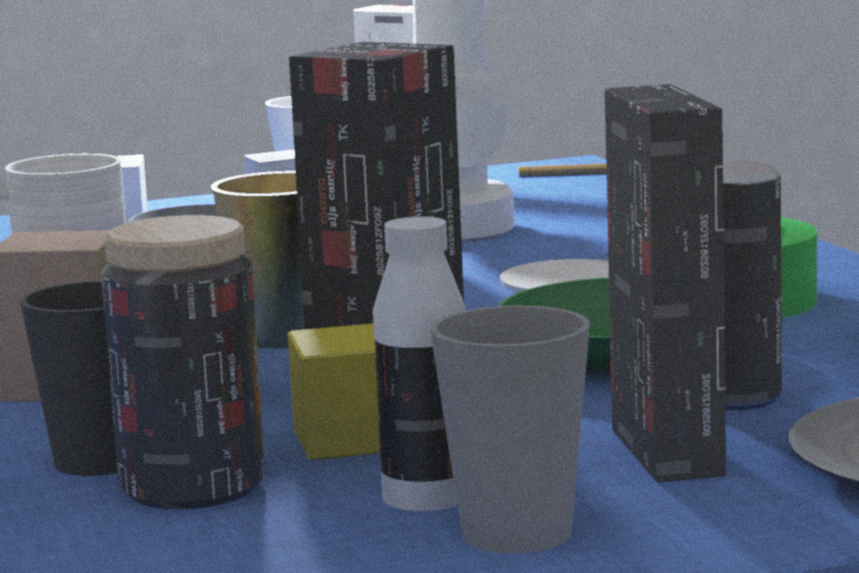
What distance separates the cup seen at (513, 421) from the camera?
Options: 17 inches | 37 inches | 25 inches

37 inches

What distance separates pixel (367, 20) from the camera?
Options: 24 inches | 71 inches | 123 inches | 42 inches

71 inches

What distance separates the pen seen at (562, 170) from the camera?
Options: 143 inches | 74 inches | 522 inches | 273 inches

74 inches

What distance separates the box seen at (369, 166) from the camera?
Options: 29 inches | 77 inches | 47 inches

47 inches

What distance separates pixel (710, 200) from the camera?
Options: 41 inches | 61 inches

41 inches

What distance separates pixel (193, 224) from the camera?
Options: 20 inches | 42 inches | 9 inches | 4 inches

42 inches

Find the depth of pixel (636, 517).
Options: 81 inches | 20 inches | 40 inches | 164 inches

40 inches

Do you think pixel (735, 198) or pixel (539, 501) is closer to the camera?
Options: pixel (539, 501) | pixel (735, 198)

pixel (539, 501)

